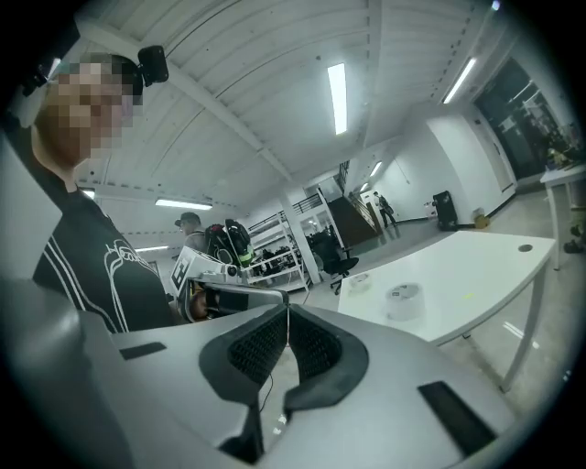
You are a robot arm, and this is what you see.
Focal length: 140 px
* **the spot at (217, 176) camera depth:** 2.02 meters
* **the spot at (394, 131) depth:** 2.17 meters
* **the spot at (168, 170) observed depth:** 1.39 meters
